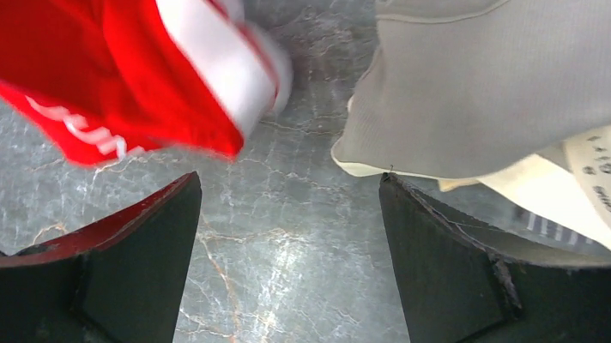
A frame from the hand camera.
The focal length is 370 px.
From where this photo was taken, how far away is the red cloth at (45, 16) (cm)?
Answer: 15.6cm
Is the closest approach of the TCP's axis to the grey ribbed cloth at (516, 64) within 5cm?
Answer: no
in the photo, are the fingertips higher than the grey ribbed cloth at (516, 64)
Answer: no
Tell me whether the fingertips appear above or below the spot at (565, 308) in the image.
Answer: above
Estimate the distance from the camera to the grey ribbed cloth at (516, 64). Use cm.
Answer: 15.7cm
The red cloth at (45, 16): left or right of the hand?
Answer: left
